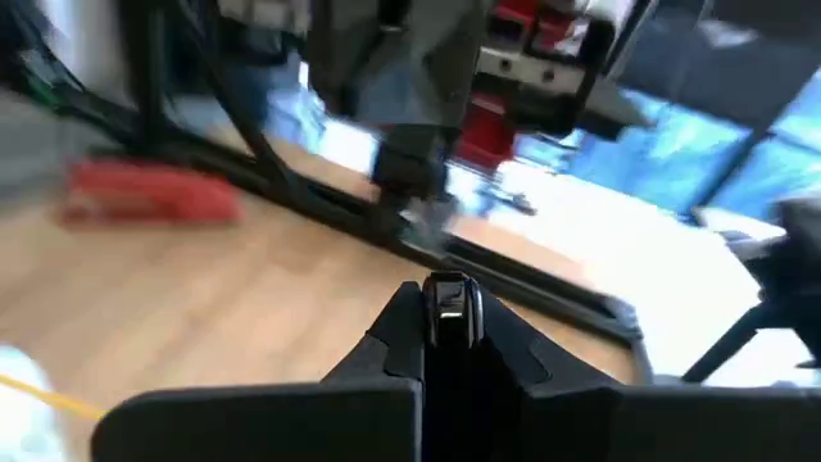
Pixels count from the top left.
width across the orange microfiber cloth seen at (121, 191):
0.066 m
depth at the orange microfiber cloth seen at (121, 191):
0.451 m
